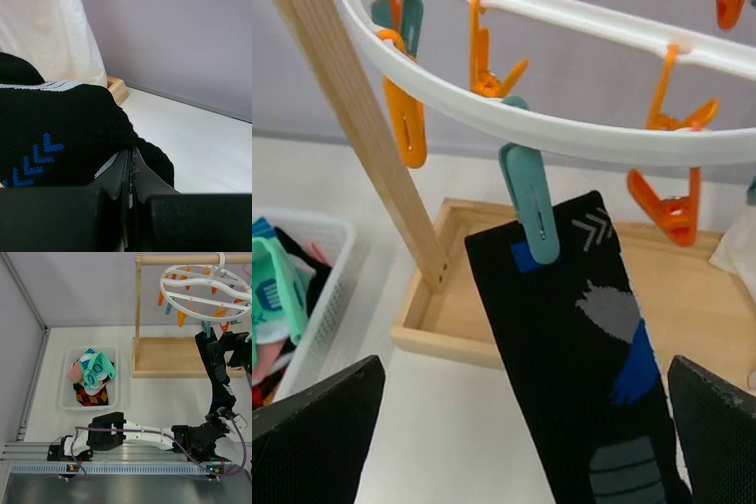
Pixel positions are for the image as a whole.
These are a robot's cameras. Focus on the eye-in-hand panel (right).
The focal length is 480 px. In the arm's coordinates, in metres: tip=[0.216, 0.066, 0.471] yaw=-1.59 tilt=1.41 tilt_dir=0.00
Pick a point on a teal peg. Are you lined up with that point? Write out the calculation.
Teal peg: at (534, 202)
Spot straight below the gripper: (547, 458)
Error right in the picture: about 0.000 m
Error up in the picture: about 0.092 m
Picture right, in the arm's axes = (cos(yaw), sin(yaw)) = (cos(-1.59), sin(-1.59)) = (-0.019, -1.000)
Picture up, in the arm's axes = (-sin(yaw), cos(yaw)) = (1.000, -0.019)
Move = error right * picture right + error up * picture up = 0.000 * (-0.019, -1.000) + 0.092 * (1.000, -0.019) = (0.092, -0.002) m
Target = tip + move = (0.216, 0.066) + (0.092, -0.002) = (0.308, 0.064) m
Length of the move = sqrt(0.092^2 + (-0.002)^2) = 0.092 m
Lined up (within 0.02 m)? 0.092 >= 0.02, so no
